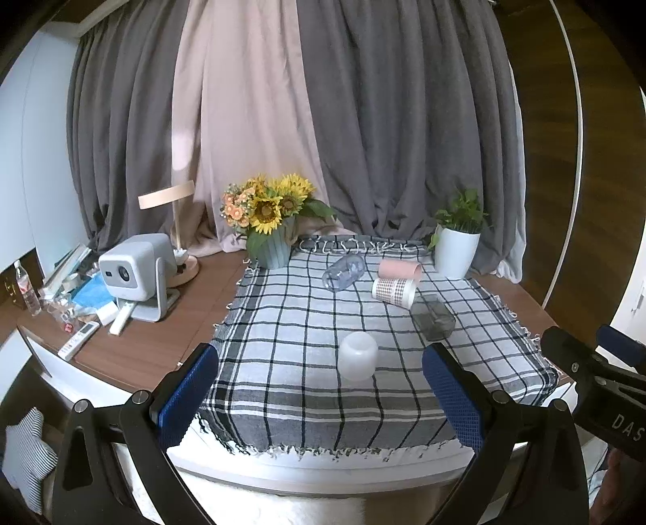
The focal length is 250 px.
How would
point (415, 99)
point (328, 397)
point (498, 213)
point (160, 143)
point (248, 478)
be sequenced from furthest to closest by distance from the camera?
1. point (160, 143)
2. point (498, 213)
3. point (415, 99)
4. point (248, 478)
5. point (328, 397)

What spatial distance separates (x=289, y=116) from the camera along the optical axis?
0.625m

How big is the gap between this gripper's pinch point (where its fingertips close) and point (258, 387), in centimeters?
29.7

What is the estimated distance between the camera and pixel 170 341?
450mm

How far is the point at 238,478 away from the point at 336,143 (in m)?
0.942

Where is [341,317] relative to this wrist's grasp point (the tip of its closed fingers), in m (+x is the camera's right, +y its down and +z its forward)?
(0.048, 0.059, 0.402)

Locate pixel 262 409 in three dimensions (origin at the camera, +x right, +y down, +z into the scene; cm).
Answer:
(-8.8, 20.5, 33.0)

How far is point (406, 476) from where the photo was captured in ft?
1.361

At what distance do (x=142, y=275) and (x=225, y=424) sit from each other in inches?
13.75

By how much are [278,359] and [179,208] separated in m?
0.659

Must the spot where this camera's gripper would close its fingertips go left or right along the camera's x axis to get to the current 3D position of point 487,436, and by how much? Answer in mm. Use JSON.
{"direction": "right", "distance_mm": 50}

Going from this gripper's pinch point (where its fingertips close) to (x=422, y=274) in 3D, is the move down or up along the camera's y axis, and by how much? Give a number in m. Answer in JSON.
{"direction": "up", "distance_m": 0.032}

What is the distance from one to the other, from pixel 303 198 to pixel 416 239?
0.436 m

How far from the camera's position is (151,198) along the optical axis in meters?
0.512

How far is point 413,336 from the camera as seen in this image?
47.1cm

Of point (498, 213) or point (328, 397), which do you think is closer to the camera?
point (328, 397)

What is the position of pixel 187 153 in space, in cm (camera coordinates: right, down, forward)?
(-44.2, -40.0, 66.9)

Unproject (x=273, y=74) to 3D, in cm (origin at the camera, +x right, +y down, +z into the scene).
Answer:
(-13.7, -59.3, 55.4)

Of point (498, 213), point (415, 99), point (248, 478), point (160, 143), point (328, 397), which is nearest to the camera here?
point (328, 397)

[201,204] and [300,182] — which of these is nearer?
[300,182]

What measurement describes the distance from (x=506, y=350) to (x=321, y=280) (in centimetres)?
50.2

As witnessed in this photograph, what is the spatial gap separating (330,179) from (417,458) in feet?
2.739

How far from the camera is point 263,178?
62.6cm

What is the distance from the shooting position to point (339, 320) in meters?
0.524

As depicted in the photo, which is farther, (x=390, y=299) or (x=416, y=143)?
(x=416, y=143)

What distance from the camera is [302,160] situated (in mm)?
705

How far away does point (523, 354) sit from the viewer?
1.247ft
